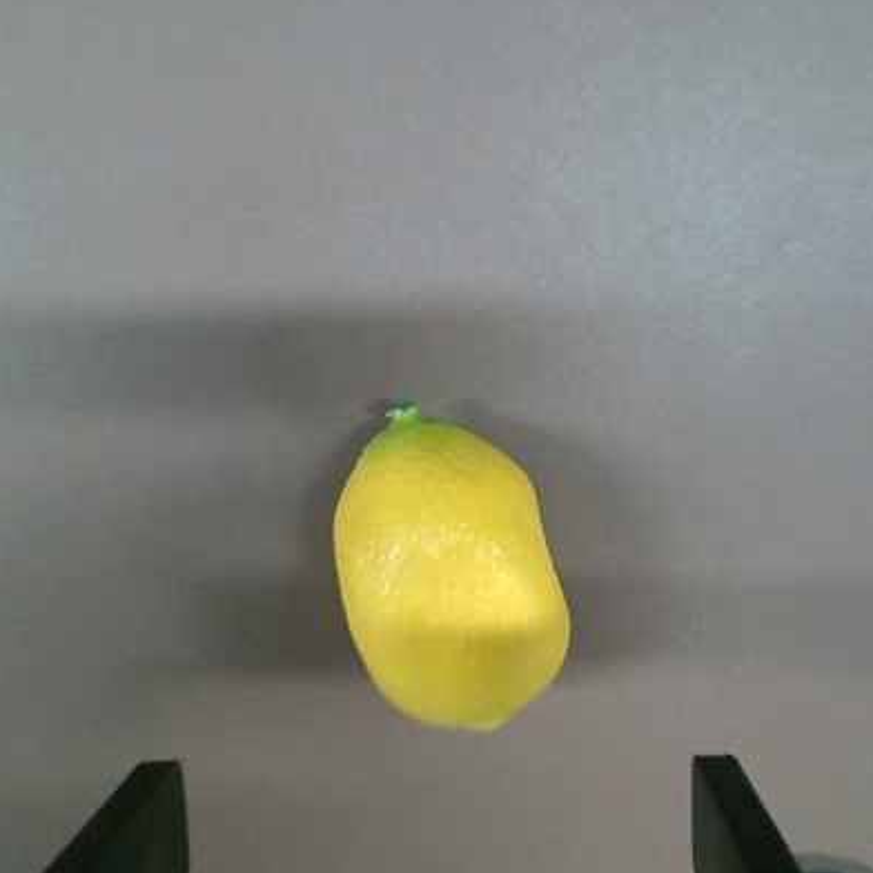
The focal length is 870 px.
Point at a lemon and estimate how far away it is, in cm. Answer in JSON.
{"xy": [455, 602], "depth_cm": 21.2}
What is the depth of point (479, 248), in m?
0.25
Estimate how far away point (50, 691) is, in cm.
28.2
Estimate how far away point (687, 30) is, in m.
0.23
